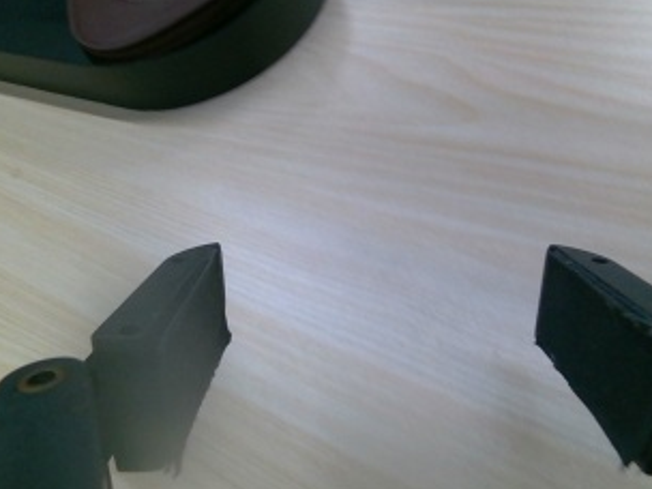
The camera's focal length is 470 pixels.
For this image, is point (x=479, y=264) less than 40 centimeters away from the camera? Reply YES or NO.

YES

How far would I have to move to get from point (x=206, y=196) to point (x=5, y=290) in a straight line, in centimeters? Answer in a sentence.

Measured in 3D, the distance from point (x=206, y=196) to point (x=5, y=290) is 9.8 centimeters.

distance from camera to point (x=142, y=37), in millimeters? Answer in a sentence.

The camera is separated from point (x=142, y=37) by 214 millimeters.

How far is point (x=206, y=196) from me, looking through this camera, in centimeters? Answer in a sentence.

Seen from the camera, point (x=206, y=196) lies at a depth of 19.9 centimeters.

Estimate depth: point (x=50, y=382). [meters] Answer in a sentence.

The distance between the lens and point (x=50, y=382) is 0.066 meters.

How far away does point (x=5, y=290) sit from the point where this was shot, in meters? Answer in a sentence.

The distance from the camera to point (x=5, y=290) is 0.206 meters.

